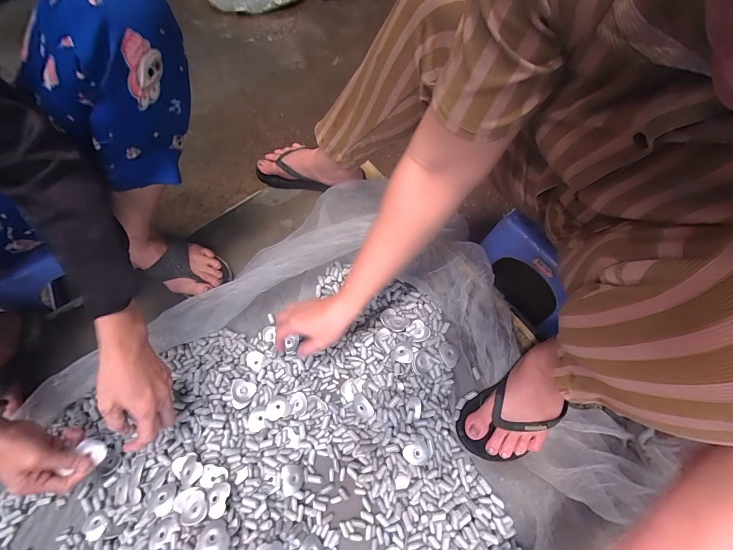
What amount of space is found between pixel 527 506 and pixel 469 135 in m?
0.47

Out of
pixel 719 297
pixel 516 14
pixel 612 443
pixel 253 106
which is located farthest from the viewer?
pixel 253 106

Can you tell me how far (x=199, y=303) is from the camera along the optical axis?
1.608ft

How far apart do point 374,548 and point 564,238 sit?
492 mm

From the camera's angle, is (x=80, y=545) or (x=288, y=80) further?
(x=288, y=80)

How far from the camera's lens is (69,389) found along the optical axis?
0.48 meters

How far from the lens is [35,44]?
32.2cm

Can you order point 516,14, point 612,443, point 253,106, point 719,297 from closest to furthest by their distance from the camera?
point 719,297
point 516,14
point 612,443
point 253,106

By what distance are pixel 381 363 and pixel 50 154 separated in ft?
1.55

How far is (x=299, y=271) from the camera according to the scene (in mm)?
524

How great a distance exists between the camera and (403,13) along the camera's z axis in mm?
331

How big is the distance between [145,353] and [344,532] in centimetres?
35.4

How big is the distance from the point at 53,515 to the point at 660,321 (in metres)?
0.75

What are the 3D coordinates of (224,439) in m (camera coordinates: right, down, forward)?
(-0.201, 0.232, 0.448)

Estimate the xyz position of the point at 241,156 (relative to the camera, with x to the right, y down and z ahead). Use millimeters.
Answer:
(-361, -341, 917)

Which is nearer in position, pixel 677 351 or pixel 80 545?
pixel 677 351

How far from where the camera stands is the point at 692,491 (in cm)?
27.3

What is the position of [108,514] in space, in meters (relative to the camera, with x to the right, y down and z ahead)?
(-0.359, 0.333, 0.441)

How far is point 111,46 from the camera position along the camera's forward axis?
12.07 inches

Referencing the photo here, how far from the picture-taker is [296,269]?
1.705 ft

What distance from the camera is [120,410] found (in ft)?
1.21

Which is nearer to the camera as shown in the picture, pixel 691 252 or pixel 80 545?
pixel 691 252

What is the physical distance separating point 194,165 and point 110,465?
72.3 cm
